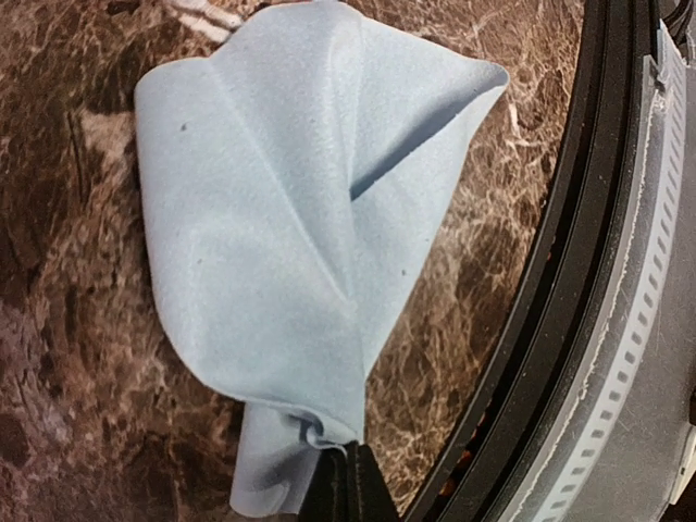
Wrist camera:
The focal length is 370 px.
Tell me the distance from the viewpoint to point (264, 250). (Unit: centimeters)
~8.0 cm

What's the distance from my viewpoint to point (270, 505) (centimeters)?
~9.0 cm

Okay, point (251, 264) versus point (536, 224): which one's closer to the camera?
Point (251, 264)

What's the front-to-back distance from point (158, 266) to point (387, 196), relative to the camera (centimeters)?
~2.0 cm

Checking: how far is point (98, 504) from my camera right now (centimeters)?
~7.4 cm

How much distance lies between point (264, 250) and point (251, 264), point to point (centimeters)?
~0.4 cm

